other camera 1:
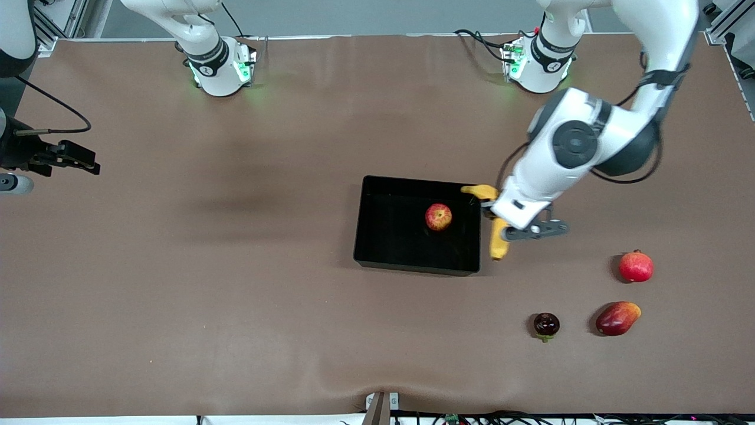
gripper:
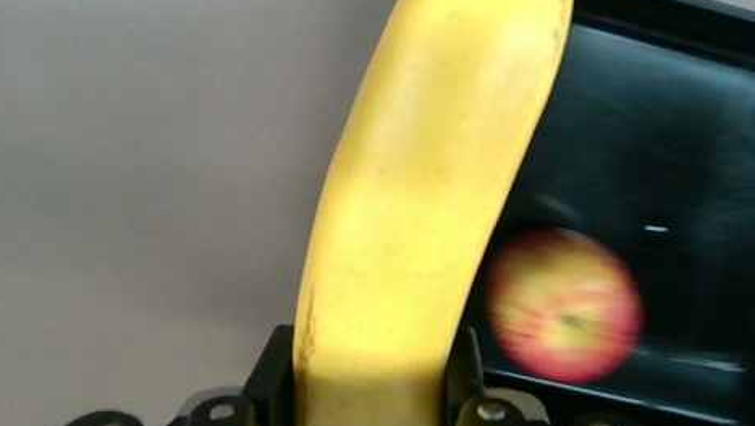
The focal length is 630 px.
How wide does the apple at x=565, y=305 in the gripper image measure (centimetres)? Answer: 8.0
